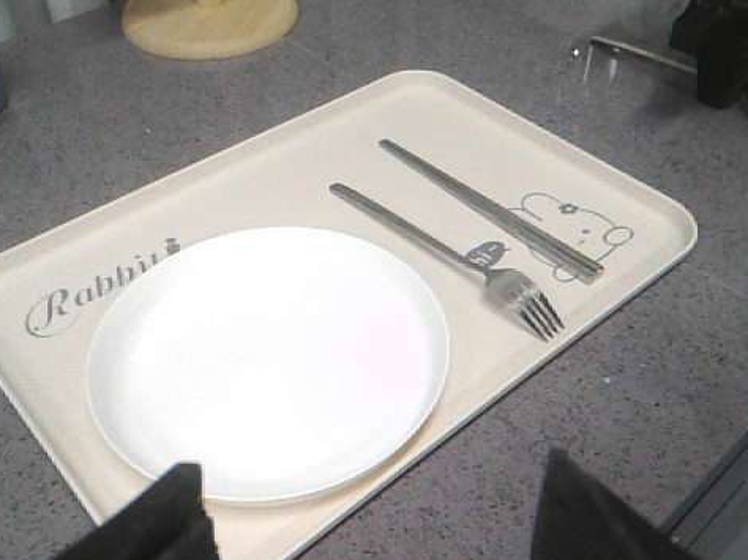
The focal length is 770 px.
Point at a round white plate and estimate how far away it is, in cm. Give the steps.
Pixel: (275, 357)
Edges: (87, 365), (447, 365)
Span in the image = 447 − 87 = 360 px
Physical span ≈ 18.1 cm
Depth = focal length × physical span / span in the image = 770 × 18.1 / 360 = 38.7 cm
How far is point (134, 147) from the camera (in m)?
0.55
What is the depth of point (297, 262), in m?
0.45
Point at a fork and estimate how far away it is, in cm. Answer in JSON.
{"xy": [510, 289], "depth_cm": 42.5}
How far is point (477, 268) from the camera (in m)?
0.45
